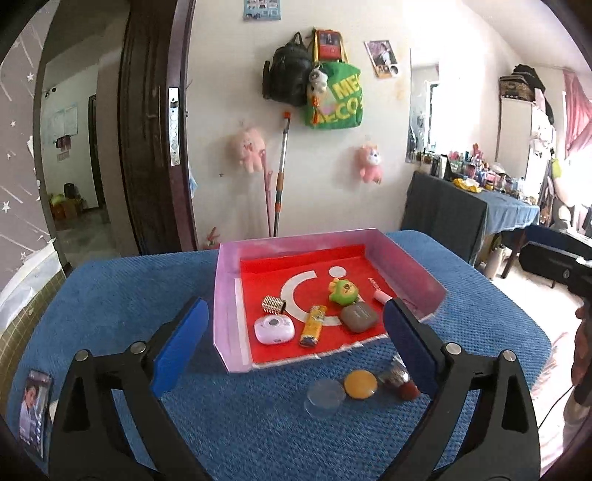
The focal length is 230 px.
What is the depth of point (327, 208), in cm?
144.1
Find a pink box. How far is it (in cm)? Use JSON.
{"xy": [414, 284], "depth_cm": 34.3}
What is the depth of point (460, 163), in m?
1.367
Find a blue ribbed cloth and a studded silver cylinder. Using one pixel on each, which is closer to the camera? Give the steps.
Blue ribbed cloth: at (247, 426), depth ≈ 17.2 cm
Studded silver cylinder: at (272, 304), depth ≈ 32.1 cm
Depths: 17.2 < 32.1
Answer: blue ribbed cloth
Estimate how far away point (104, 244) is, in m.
2.014
